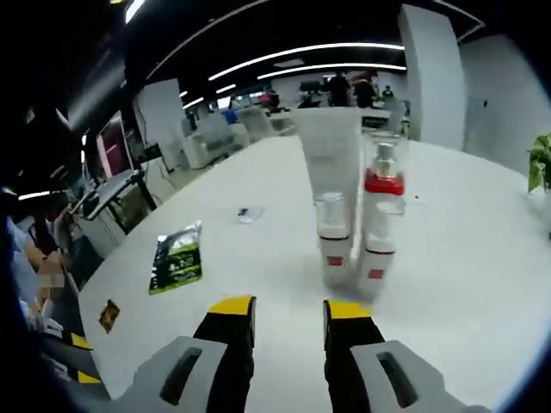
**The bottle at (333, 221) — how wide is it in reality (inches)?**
roughly 1.2 inches

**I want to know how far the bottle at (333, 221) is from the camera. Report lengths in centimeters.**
roughly 15.3 centimeters

